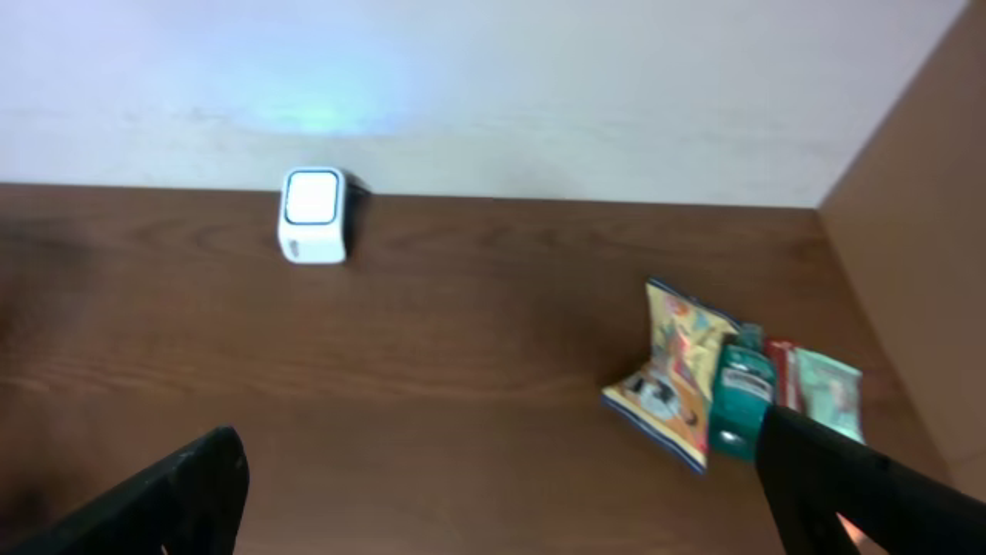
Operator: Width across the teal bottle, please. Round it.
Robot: 7cm
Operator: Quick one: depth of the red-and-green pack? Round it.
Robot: 63cm
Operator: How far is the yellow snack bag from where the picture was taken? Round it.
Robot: 58cm
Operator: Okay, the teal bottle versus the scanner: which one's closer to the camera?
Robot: the teal bottle
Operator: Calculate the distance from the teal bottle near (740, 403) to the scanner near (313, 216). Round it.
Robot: 61cm
